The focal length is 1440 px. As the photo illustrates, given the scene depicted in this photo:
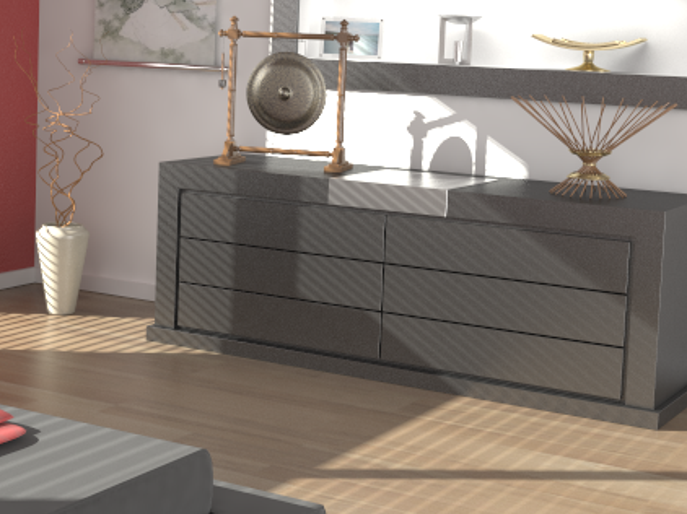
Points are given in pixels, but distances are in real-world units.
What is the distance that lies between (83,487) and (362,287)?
84.9 inches

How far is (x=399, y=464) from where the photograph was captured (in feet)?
12.0

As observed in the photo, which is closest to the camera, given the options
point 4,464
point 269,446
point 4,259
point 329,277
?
point 4,464

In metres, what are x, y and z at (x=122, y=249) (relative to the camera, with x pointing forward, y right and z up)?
(5.60, -0.86, 0.03)

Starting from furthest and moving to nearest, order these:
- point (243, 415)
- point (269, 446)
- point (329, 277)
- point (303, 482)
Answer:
1. point (329, 277)
2. point (243, 415)
3. point (269, 446)
4. point (303, 482)

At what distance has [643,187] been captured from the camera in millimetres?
4590

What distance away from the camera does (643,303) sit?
406 centimetres

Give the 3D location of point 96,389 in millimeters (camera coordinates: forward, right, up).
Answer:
(4211, -720, -386)

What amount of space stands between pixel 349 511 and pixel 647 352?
1.19 metres

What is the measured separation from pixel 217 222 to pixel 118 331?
0.60 m

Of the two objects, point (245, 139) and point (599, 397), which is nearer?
point (599, 397)

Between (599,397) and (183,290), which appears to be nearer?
(599,397)

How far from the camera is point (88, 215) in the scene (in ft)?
18.6

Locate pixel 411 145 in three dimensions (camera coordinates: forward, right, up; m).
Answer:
(4.96, 0.23, 0.38)

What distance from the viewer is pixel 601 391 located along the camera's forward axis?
4.15 meters

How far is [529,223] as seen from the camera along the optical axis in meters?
4.19

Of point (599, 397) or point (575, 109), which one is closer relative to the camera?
point (599, 397)

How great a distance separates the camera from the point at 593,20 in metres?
4.86

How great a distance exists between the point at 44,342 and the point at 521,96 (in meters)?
1.77

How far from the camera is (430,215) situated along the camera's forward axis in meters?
4.36

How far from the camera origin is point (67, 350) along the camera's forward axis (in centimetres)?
468

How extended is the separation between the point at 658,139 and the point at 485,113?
1.91 ft

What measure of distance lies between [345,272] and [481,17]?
1.08 m
